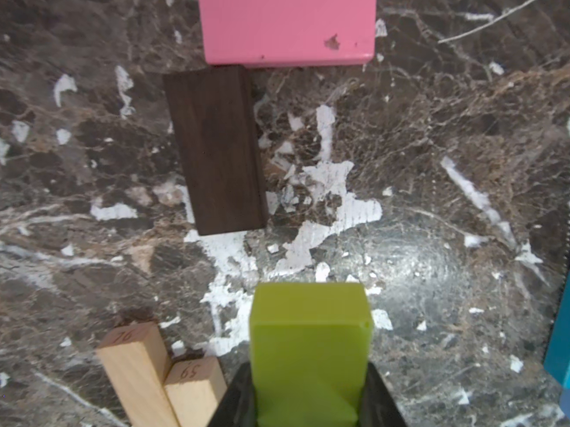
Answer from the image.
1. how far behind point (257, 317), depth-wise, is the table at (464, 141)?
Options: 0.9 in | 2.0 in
2.0 in
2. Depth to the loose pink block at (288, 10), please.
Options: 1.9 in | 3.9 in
3.9 in
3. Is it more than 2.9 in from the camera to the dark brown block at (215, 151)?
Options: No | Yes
Yes
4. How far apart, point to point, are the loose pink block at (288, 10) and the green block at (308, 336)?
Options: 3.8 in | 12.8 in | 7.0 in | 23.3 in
3.8 in
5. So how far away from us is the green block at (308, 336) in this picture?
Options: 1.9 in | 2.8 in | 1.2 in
2.8 in
